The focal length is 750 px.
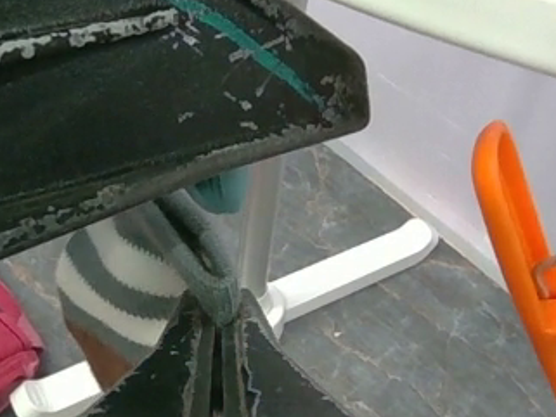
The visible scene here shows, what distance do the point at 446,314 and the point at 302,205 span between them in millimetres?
167

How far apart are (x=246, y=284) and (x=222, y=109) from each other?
0.45m

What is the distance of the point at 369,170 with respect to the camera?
29.62 inches

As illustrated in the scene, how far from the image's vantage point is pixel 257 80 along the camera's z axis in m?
0.11

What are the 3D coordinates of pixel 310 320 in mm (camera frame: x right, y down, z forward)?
(25, 91, 607)

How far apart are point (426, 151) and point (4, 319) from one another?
1.318ft

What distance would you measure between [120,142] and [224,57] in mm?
20

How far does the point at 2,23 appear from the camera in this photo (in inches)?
3.74

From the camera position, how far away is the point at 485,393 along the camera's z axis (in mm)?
574

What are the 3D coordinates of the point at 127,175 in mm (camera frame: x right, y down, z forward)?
(-22, -5, 106)

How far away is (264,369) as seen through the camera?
9.9 cm

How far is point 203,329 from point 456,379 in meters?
0.50

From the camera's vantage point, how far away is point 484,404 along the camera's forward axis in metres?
0.57

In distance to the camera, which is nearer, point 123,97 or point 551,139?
point 123,97

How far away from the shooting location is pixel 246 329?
11.6 cm

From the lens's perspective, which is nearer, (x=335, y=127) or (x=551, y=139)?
(x=335, y=127)

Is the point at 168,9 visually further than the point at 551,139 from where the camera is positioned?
No

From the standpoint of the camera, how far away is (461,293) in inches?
25.39

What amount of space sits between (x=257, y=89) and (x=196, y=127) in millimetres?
11

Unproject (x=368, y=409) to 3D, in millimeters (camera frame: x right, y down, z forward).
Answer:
(65, 148, 555)

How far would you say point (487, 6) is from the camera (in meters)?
0.08
